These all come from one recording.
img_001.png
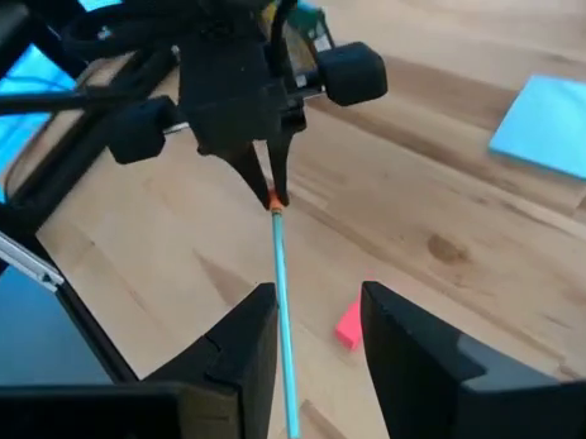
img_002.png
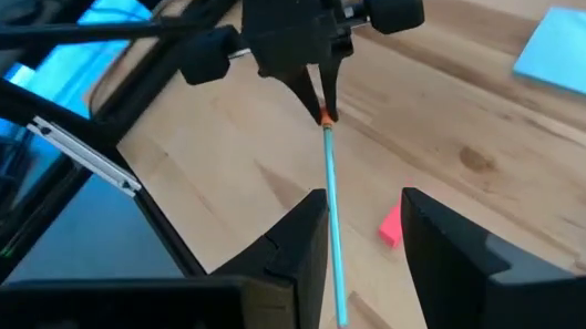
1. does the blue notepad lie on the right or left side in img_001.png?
Right
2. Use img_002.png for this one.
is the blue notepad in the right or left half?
Right
